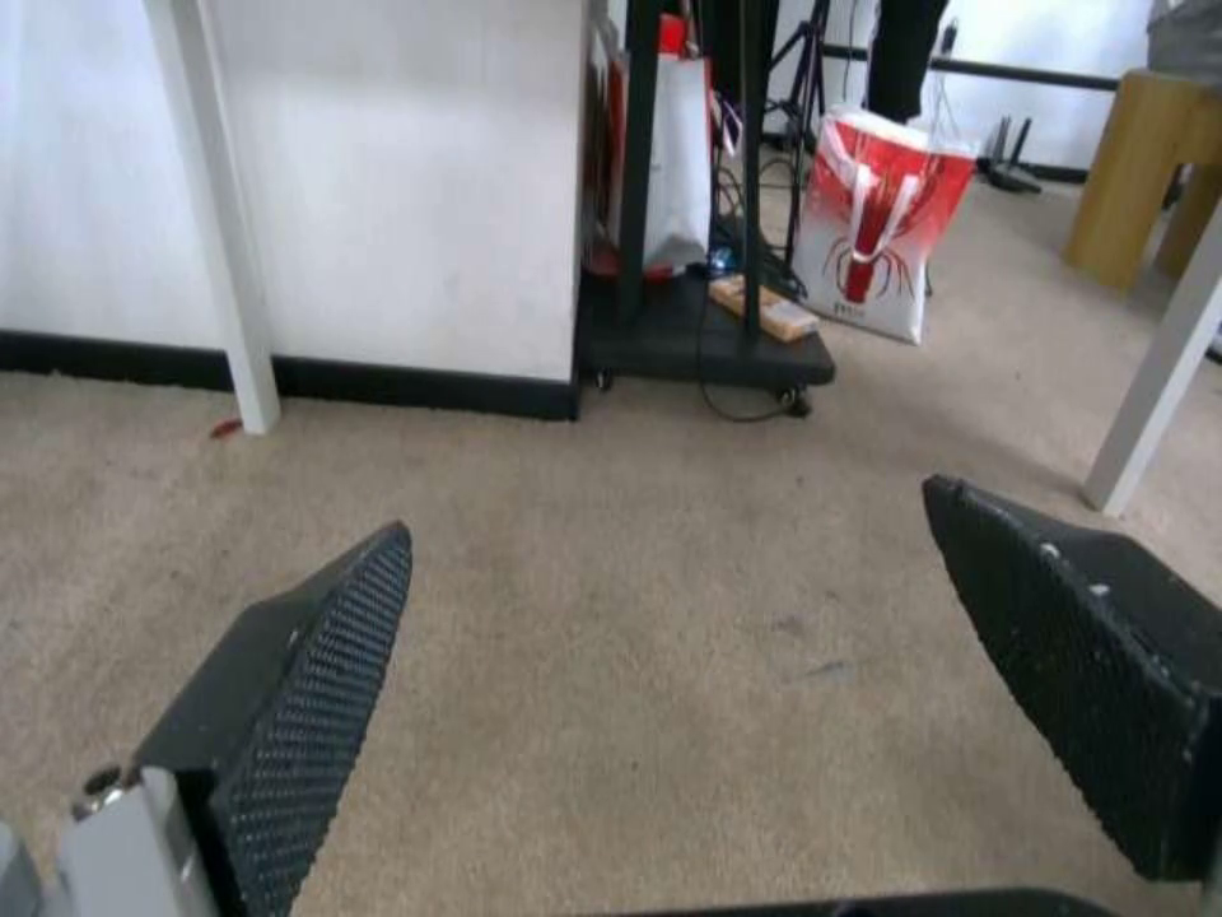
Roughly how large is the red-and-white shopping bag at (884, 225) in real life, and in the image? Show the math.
Real span ~ 25.2 cm
Edges: (805, 200), (936, 242)
Apparent span = sqrt((936 - 805)**2 + (242 - 200)**2) = 138 px
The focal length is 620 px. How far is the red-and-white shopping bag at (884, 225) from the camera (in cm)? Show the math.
Depth = focal length * real span / apparent span = 620 * 25.2 / 138 = 113.2 cm
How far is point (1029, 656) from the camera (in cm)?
9.3
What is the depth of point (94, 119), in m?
0.741
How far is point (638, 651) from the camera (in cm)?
62.1
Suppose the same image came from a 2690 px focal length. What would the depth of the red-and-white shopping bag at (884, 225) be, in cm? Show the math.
Depth = focal length * real span / apparent span = 2690 * 25.2 / 138 = 491.2 cm
